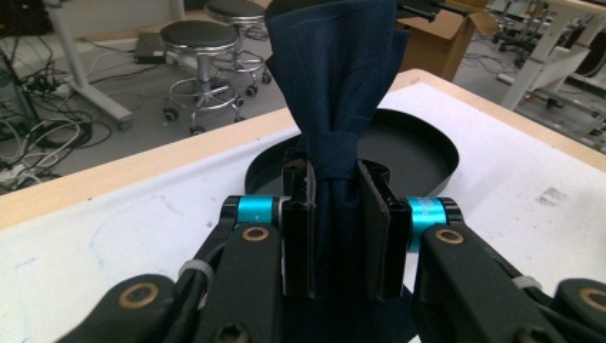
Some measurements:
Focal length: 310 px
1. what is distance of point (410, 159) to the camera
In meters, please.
0.422
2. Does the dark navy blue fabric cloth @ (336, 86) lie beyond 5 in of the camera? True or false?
false
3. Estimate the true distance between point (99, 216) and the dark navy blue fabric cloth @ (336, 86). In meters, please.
0.290
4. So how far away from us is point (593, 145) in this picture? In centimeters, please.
165.7
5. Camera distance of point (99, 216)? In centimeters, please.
28.9
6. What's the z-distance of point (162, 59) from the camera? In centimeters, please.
189.7
